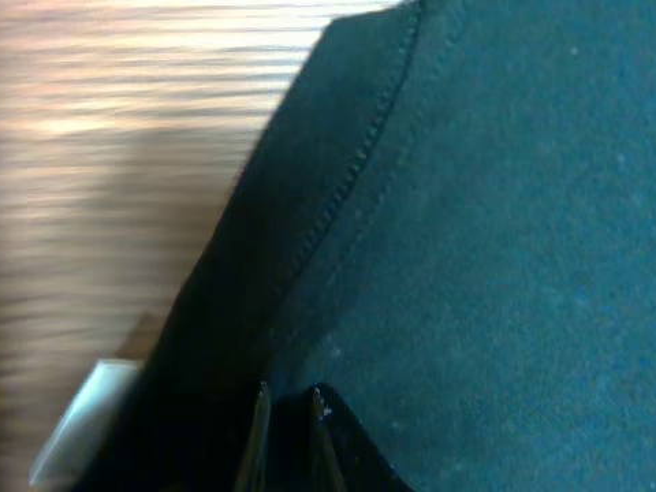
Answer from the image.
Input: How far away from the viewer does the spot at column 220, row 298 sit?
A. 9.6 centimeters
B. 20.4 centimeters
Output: A. 9.6 centimeters
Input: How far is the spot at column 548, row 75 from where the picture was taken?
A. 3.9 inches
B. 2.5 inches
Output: A. 3.9 inches
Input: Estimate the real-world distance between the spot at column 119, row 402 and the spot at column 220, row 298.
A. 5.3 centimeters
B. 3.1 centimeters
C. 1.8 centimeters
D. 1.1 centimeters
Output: B. 3.1 centimeters
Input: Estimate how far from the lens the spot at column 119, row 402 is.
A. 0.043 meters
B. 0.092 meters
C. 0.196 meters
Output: B. 0.092 meters
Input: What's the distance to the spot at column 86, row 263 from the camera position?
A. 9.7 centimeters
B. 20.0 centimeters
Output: A. 9.7 centimeters
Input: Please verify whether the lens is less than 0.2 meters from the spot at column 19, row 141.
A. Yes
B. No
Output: A. Yes
